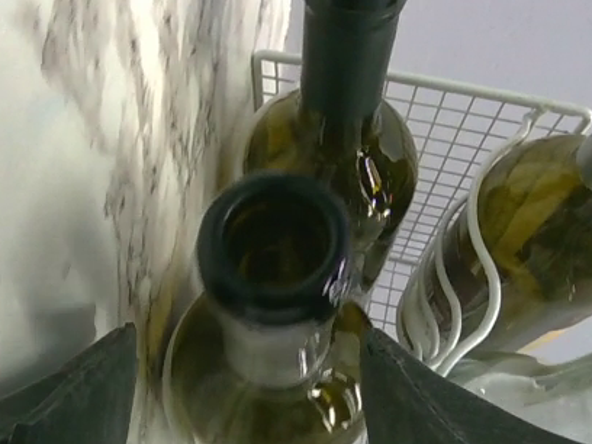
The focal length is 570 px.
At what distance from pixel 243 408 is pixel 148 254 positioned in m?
0.056

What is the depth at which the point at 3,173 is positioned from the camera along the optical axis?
0.094m

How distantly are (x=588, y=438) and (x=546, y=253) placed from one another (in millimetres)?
105

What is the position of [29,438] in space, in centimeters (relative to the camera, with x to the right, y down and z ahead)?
(-3.7, 3.0, 7.5)

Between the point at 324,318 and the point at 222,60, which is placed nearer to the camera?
the point at 324,318

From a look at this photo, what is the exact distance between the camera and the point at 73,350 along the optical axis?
13.5 cm

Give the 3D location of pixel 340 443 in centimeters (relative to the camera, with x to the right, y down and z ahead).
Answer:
(1.3, 6.7, 16.7)

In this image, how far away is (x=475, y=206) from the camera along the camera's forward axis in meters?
0.235

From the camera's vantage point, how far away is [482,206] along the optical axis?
0.235m

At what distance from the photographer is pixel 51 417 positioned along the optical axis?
8.4cm

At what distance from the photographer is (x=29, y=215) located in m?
0.104

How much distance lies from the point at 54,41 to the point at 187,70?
0.077 meters

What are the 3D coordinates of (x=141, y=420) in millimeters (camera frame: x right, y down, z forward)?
(-57, 73, 203)

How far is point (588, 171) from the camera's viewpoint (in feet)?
0.646

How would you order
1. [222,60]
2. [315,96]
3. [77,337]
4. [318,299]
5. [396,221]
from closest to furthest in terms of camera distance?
1. [318,299]
2. [77,337]
3. [315,96]
4. [222,60]
5. [396,221]

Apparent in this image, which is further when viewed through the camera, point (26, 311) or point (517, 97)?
point (517, 97)

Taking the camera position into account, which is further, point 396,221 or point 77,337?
point 396,221

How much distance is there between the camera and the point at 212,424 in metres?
0.166

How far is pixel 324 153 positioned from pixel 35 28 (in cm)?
12.8

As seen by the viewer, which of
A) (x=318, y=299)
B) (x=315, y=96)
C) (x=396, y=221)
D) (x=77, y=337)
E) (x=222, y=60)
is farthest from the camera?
(x=396, y=221)

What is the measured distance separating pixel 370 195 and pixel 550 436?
0.515 ft

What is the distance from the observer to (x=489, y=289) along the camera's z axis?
22.0cm
